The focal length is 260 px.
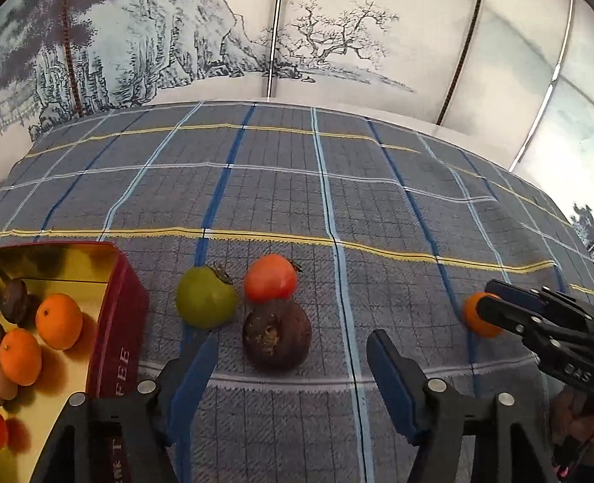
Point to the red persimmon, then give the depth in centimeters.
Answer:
(271, 277), 15.4 centimeters

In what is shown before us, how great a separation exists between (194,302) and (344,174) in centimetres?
22.2

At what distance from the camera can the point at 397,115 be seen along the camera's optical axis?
0.512 meters

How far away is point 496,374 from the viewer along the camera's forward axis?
147mm

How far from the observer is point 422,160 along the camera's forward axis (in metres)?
0.364

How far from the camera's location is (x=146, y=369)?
0.417 ft

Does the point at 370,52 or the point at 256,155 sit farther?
the point at 370,52

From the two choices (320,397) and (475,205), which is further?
(475,205)

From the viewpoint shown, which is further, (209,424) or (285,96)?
(285,96)

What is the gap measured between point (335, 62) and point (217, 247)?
0.574 m

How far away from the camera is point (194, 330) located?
15.1 cm

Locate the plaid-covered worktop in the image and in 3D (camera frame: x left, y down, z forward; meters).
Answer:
(338, 189), at (-0.043, -0.054, 0.269)

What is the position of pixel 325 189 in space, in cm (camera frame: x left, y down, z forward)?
(-2.9, -5.3, 26.6)

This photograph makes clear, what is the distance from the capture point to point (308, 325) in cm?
14.0

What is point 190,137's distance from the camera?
320 mm

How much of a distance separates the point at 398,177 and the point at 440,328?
8.02 inches

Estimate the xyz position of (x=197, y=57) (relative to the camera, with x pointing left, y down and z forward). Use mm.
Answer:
(222, -426, 458)

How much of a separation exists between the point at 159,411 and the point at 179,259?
146mm

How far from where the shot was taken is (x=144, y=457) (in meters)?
0.035
